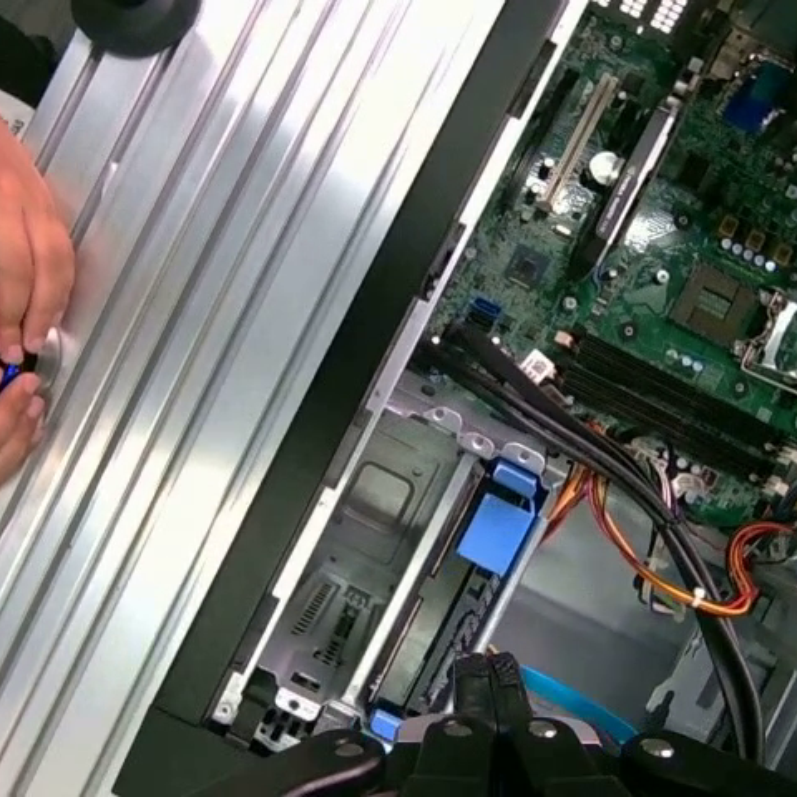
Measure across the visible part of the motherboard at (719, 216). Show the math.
Actual size ≈ 20.1 cm
Edge pixels: (615, 424), (790, 78)
Size in the image = √((790 − 615)² + (424 − 78)²) = 388 px
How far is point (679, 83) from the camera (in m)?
0.34
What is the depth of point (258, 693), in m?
0.24
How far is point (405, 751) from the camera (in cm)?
10.9
